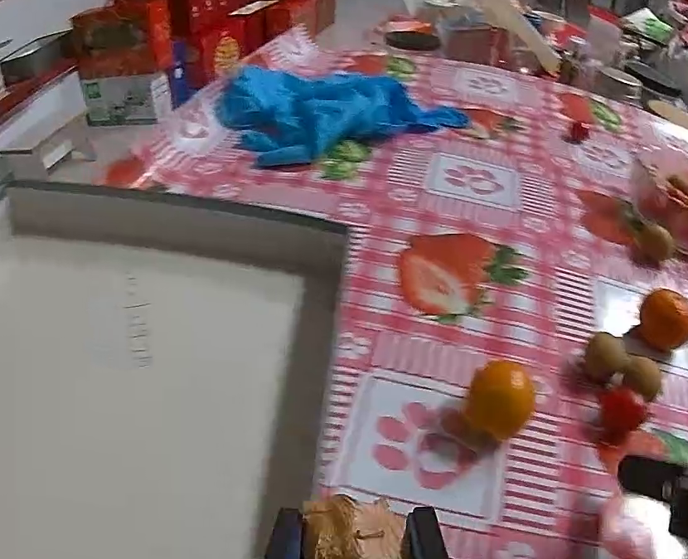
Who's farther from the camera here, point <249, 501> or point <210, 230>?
Point <210, 230>.

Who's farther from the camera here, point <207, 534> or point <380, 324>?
Point <380, 324>.

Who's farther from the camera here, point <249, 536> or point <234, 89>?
Point <234, 89>.

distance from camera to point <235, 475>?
0.199 m.

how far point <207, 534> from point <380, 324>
0.142 m.

